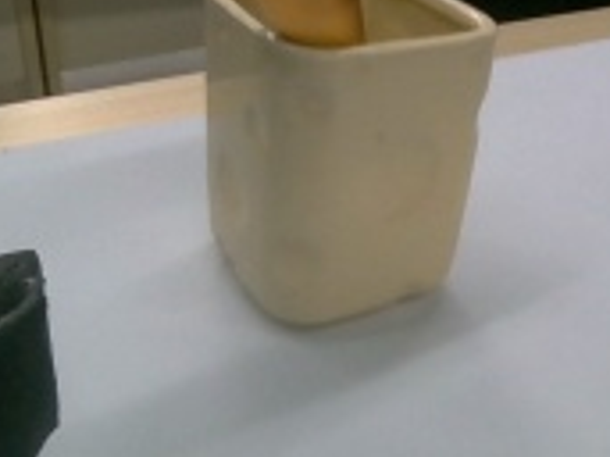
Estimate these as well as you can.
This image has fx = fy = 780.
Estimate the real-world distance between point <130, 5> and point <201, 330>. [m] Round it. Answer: Best guess: 1.36 m.
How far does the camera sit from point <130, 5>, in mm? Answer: Roughly 1528 mm.
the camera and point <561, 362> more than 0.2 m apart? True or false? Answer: true
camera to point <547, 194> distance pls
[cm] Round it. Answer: It's about 38 cm away.
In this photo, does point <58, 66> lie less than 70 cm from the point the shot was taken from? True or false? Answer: false
